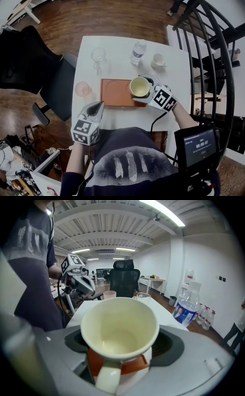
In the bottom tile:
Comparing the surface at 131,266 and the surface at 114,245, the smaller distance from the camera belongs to the surface at 131,266.
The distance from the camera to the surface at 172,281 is six feet.
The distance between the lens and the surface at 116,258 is sixteen feet.
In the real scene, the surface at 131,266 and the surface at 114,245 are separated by thirteen feet, point to point.
